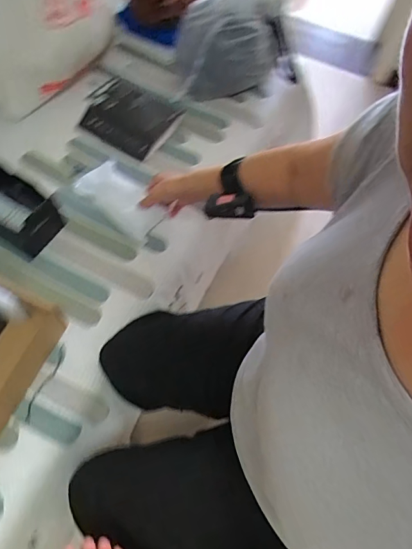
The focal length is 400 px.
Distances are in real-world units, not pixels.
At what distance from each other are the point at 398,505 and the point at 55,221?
0.658 meters

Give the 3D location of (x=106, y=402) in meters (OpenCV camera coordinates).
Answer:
(-0.166, 0.213, 0.655)

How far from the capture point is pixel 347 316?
0.292 metres

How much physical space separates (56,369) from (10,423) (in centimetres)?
10.1

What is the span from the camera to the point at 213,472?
589 mm

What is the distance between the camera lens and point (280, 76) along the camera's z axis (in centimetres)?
90.8

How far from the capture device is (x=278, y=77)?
0.918 meters

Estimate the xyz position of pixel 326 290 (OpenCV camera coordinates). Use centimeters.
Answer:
(9.4, 1.3, 31.7)

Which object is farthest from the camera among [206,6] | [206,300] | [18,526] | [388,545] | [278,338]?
[206,300]

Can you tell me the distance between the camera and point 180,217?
785mm

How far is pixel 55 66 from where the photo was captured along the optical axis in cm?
95.0

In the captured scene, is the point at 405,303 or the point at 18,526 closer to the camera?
the point at 405,303

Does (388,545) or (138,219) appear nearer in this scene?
(388,545)

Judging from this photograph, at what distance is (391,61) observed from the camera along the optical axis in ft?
5.346

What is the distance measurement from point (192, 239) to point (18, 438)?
0.446m

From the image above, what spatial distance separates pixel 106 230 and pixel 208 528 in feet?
1.698

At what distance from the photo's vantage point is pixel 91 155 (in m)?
0.837

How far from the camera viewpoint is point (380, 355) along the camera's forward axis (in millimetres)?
260

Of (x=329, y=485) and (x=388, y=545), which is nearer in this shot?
(x=388, y=545)

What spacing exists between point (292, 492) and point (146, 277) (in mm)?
486

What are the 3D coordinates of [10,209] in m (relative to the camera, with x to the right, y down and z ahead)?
(-0.380, -0.127, 0.763)

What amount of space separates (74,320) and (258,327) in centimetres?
30.7

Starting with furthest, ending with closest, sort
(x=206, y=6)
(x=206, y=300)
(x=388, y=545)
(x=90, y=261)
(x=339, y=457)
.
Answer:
(x=206, y=300) > (x=206, y=6) > (x=90, y=261) > (x=339, y=457) > (x=388, y=545)
